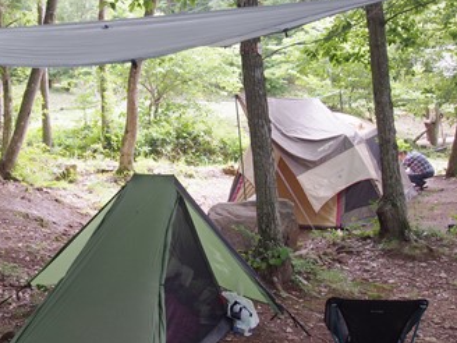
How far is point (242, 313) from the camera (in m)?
4.121
